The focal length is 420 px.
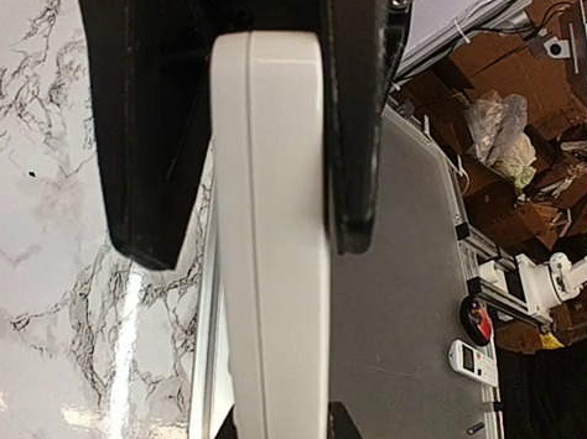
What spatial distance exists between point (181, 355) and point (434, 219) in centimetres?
51.8

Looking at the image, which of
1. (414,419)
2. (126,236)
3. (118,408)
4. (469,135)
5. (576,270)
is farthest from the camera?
(469,135)

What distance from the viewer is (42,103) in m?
0.285

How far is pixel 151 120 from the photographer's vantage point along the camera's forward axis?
0.207ft

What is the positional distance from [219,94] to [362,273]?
44.6 cm

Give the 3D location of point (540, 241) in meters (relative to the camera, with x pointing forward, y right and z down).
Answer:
(3.296, 2.206, 0.216)

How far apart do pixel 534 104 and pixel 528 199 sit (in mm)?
812

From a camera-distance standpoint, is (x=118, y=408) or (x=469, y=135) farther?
(x=469, y=135)

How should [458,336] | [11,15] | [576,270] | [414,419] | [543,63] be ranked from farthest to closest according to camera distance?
[543,63] > [576,270] > [458,336] > [414,419] > [11,15]

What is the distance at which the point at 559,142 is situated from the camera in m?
2.701

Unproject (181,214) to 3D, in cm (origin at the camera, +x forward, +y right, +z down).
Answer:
(7.4, -2.0, -0.1)

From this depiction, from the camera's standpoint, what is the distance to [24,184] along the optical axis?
0.253 meters

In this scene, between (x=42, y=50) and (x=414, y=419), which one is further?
(x=414, y=419)

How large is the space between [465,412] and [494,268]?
1.168 ft

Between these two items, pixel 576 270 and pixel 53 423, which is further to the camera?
pixel 576 270

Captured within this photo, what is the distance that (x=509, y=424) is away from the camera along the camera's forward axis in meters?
0.725

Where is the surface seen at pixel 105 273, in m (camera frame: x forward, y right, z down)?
(0.275, -0.133, 0.039)

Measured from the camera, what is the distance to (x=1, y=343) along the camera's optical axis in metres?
0.205

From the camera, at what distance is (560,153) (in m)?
2.727

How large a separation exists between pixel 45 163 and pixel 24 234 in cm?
5.9

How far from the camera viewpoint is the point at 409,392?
45.3cm

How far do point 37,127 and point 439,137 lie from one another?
823mm

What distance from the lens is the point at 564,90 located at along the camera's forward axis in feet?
7.293
